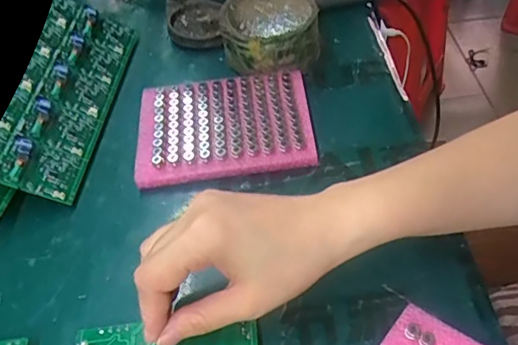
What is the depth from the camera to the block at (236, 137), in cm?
40.7
